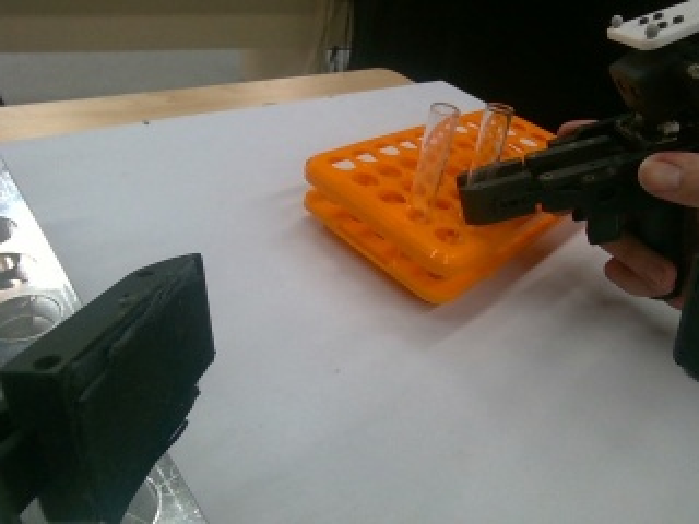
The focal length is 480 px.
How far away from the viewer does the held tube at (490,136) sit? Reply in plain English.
Seen from the camera, the held tube at (490,136) lies at a depth of 24 cm.
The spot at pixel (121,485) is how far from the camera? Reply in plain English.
Looking through the camera, the spot at pixel (121,485) is about 7 cm away.
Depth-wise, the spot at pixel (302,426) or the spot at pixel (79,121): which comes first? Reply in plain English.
Of the spot at pixel (302,426) and the spot at pixel (79,121), nearest the camera position is the spot at pixel (302,426).
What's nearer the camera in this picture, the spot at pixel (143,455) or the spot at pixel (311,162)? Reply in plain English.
Between the spot at pixel (143,455) and the spot at pixel (311,162), the lens is nearest to the spot at pixel (143,455).
